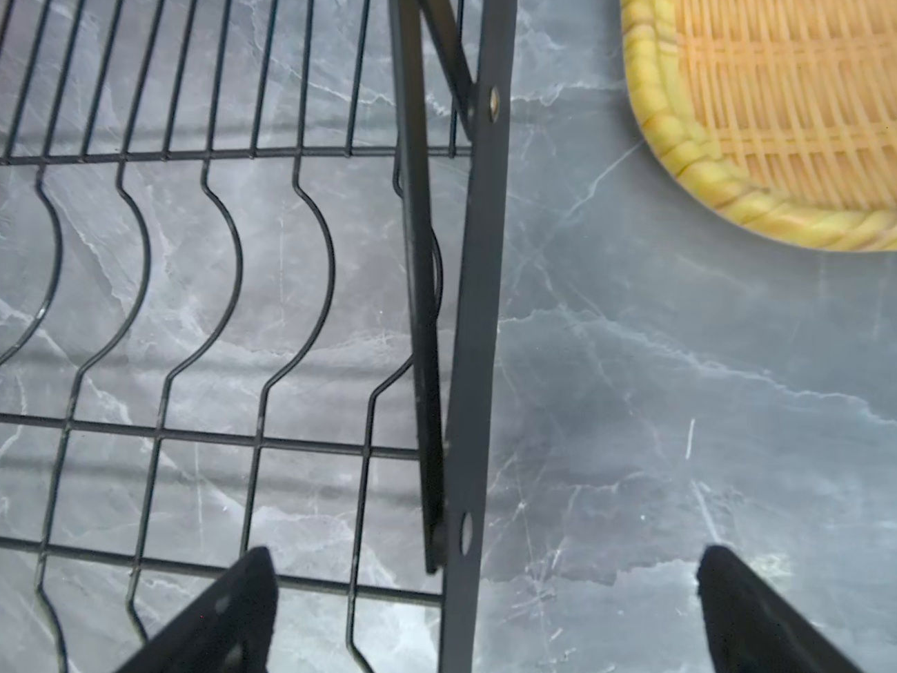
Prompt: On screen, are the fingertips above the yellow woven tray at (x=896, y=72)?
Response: no

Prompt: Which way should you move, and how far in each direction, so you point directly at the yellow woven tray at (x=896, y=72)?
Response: right by 0.131 meters / up by 0.085 meters

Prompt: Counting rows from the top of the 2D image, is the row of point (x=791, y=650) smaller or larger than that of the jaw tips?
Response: larger

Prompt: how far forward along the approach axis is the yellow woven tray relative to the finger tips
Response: 0.105 meters

